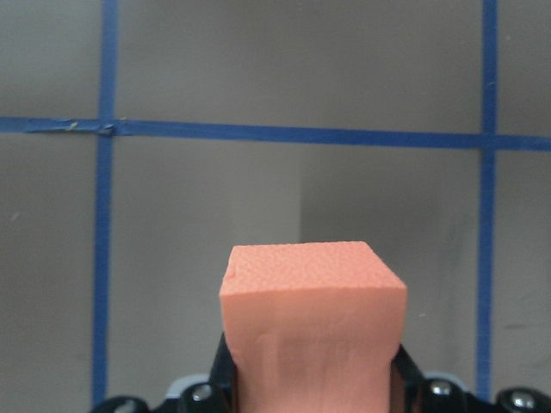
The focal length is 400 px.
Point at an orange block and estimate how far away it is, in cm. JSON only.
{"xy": [314, 311], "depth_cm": 13.2}
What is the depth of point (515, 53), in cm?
25.5
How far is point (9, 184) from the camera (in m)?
0.251
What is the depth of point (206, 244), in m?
0.254
